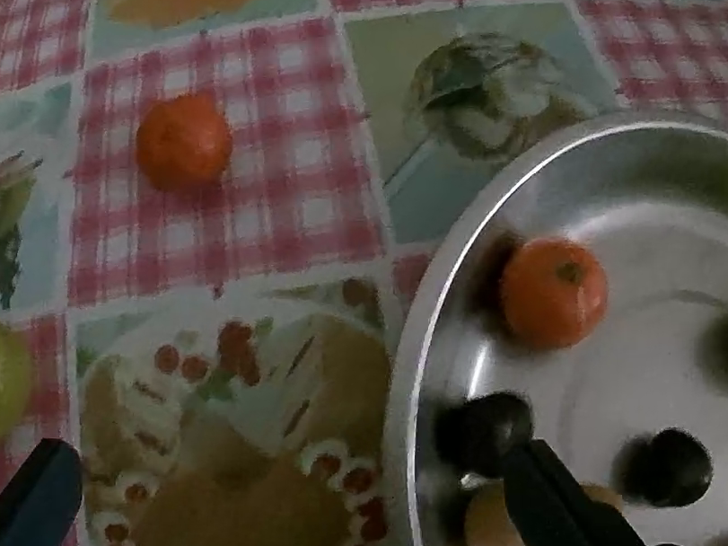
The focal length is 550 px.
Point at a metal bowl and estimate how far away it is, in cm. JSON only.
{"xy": [693, 216], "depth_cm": 17.5}
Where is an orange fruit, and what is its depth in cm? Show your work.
Pixel: (184, 136)
Endpoints: (136, 154), (230, 131)
Size in pixels = √((230 - 136)² + (154 - 131)²) = 97 px
Physical size ≈ 3.5 cm
Depth = focal length × physical size / size in pixels = 550 × 3.5 / 97 = 19.8 cm
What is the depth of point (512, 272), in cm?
16.1
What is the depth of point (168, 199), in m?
0.212
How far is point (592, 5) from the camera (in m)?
0.218
